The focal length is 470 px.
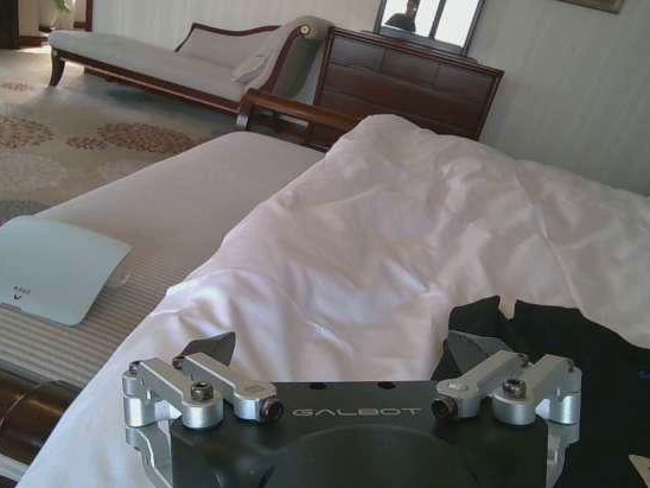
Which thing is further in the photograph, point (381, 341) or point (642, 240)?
point (642, 240)

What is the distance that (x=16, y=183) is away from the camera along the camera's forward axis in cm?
192.9

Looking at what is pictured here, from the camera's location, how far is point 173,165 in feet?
4.177

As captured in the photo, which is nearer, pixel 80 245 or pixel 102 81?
pixel 80 245

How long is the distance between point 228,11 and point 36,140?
1923 mm

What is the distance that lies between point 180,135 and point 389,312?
279.3 centimetres

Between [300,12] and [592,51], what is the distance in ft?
6.864

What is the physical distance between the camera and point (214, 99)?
10.268ft

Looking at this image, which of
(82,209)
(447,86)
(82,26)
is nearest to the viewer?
(82,209)

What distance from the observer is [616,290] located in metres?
0.745

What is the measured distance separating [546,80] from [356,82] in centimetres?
138.3

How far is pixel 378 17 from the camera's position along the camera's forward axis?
332.5 centimetres

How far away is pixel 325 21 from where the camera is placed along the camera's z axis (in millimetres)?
3024

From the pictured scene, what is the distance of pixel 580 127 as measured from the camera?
3391 millimetres

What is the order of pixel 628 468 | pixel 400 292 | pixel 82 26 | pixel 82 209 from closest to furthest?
pixel 628 468, pixel 400 292, pixel 82 209, pixel 82 26

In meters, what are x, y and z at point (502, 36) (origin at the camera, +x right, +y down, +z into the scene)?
(1.252, -1.468, 3.276)

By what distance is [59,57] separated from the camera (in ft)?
10.729

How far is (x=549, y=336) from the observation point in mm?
538

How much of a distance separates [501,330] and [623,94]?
11.595 feet

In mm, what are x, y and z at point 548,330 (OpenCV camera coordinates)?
(258, 100, 545)

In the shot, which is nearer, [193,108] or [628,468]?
[628,468]

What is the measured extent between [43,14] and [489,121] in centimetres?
450.8

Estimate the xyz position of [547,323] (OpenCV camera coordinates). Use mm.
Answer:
(263, 94, 558)
